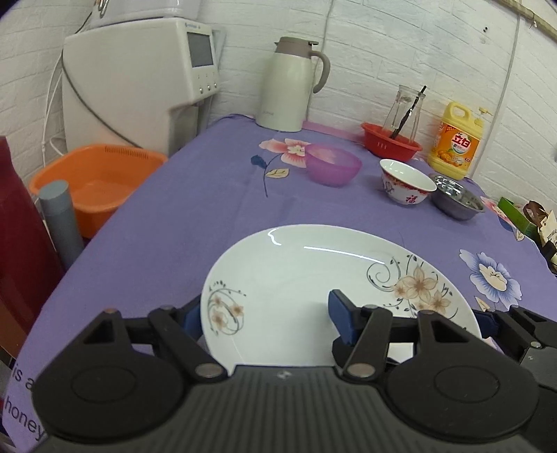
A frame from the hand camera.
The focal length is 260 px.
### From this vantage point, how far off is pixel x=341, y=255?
That's 19.4 centimeters.

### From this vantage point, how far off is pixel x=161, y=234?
That's 24.5 centimeters.

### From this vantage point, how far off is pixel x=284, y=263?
That's 17.9 centimeters.

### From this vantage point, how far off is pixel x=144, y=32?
That's 38.6 centimeters.

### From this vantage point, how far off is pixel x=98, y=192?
That's 54.2 centimeters.

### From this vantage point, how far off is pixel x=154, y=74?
That's 45.4 centimeters.

